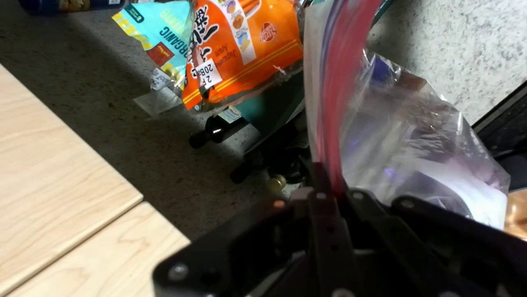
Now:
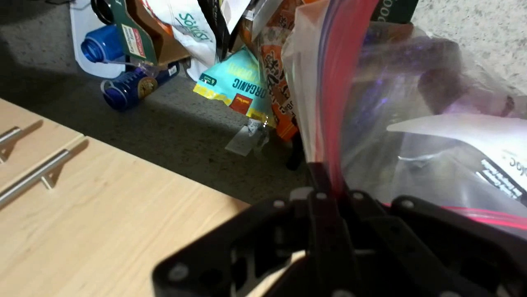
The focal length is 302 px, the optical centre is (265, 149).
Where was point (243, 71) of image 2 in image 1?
[177, 23]
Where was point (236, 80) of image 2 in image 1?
[166, 28]
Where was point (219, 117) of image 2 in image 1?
[143, 68]
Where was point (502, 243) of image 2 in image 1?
on the gripper
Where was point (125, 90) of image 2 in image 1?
out of view
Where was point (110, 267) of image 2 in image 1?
out of view
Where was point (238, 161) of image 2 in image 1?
[140, 118]
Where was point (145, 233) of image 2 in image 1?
out of view
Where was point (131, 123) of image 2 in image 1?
[37, 31]
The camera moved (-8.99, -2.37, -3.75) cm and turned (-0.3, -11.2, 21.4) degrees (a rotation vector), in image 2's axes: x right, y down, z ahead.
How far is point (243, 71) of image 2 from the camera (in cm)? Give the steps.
Match in image 1: (177, 23)
Lens distortion: small
Corrected for the turn = (177, 23) rotated by (0.3, 11.2, -21.4) degrees = (199, 56)
Shift in x = 199 − 243 = -44 px
Pixels from centre = 199 − 265 = -66 px
Depth = (focal length × move right − pixels from centre × move ahead) ÷ shift = (302 × (-8.99) − (-66) × (-3.75)) ÷ (-44) = (-2714.98 − 247.5) ÷ (-44) = -2962.48 ÷ (-44) = 67.3 cm
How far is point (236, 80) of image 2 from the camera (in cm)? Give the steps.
Match in image 1: (166, 28)
Lens distortion: small
Corrected for the turn = (166, 28) rotated by (0.3, 11.2, -21.4) degrees = (192, 64)
Shift in x = 192 − 236 = -44 px
Pixels from centre = 192 − 265 = -73 px
Depth = (focal length × move right − pixels from centre × move ahead) ÷ shift = (302 × (-8.99) − (-73) × (-3.75)) ÷ (-44) = (-2714.98 − 273.75) ÷ (-44) = -2988.73 ÷ (-44) = 67.9 cm
